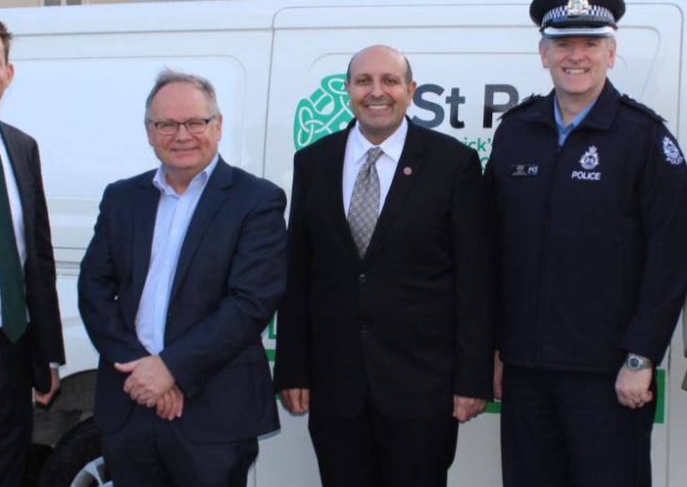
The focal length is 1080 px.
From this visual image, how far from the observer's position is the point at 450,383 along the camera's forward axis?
3.21 meters

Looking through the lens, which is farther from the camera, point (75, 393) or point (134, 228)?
point (75, 393)

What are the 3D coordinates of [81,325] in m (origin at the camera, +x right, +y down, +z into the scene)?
(-0.93, 0.29, 3.87)

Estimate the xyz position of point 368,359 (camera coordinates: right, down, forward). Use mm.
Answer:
(73, 345, 3210)

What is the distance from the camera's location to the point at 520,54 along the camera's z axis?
3522mm

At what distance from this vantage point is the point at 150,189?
325 centimetres

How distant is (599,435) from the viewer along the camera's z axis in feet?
10.1

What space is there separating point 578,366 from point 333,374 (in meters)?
0.73

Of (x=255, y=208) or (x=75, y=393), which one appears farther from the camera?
(x=75, y=393)

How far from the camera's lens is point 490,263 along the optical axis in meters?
3.17

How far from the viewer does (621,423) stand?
307 centimetres

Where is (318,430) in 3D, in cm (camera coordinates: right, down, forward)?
(-8, 58, 334)

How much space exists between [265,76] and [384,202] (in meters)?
0.80

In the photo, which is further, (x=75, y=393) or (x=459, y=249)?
(x=75, y=393)

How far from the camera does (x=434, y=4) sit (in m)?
3.63

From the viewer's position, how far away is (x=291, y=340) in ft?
10.8

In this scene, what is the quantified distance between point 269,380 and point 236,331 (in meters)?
0.28

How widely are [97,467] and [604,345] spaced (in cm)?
187

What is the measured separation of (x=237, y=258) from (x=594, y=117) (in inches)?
43.4

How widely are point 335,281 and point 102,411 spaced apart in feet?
2.60

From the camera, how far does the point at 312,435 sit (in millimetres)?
3377
